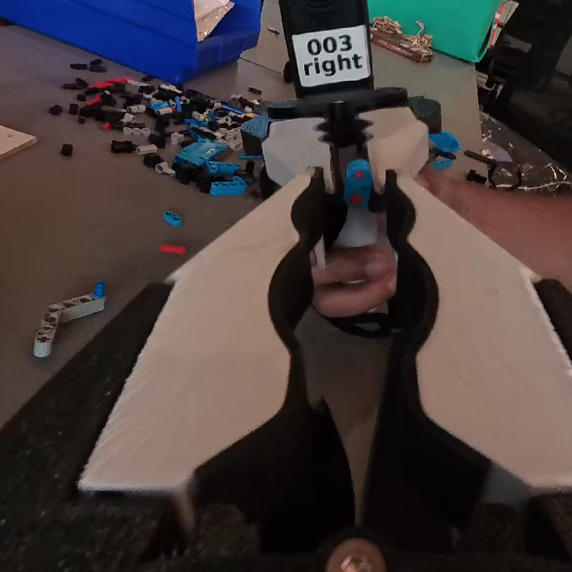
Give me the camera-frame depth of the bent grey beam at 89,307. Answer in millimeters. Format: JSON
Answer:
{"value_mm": 302}
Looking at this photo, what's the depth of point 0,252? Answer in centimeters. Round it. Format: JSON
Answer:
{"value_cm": 33}
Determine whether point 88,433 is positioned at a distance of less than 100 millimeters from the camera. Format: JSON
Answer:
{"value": true}
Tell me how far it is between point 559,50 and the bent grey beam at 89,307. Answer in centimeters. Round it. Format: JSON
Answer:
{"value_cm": 151}
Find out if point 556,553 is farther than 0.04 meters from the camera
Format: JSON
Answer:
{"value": true}
